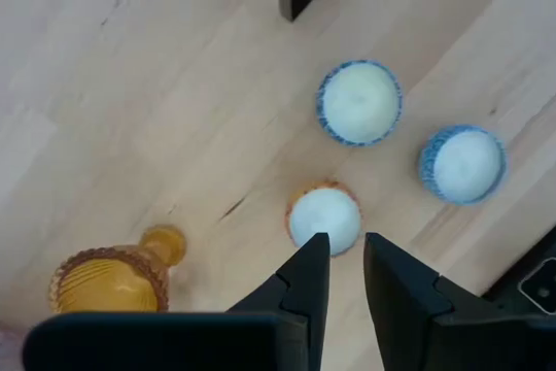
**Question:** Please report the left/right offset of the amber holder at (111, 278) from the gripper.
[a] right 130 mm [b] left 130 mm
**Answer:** b

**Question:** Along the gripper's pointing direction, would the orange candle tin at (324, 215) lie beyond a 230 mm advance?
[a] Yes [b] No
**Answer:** b

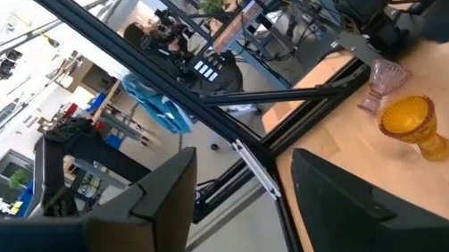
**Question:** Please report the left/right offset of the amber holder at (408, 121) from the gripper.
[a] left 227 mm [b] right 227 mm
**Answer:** b

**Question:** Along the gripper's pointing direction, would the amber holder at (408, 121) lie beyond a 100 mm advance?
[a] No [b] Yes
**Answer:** b

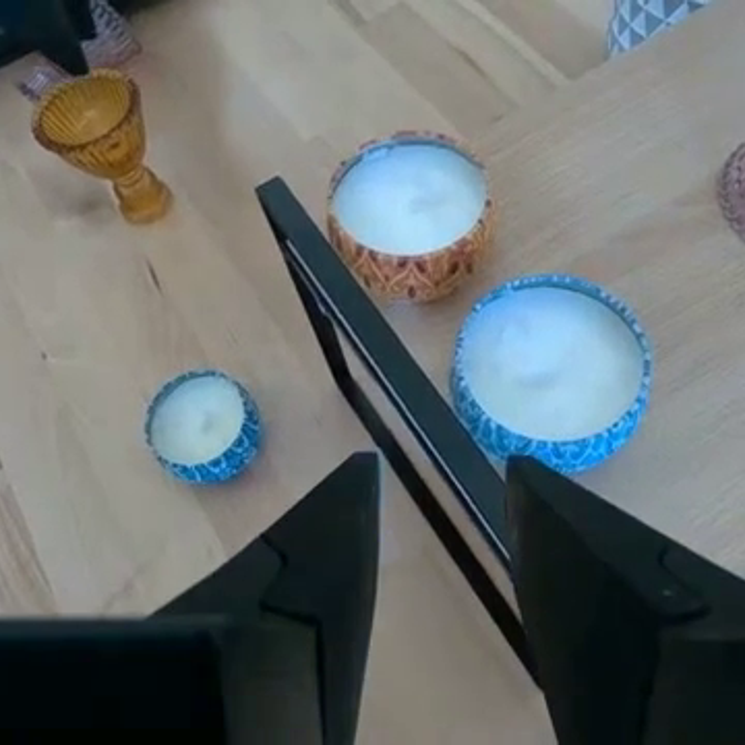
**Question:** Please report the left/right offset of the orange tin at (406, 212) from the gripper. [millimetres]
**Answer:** left 3 mm

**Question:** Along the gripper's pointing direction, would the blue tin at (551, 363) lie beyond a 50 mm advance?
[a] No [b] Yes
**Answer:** b

